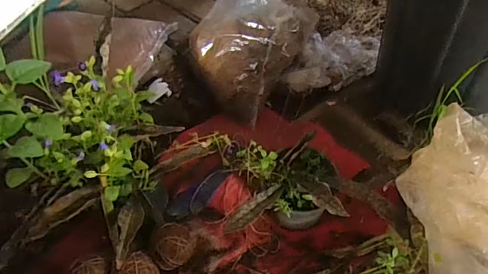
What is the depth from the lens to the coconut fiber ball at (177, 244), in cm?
66.0
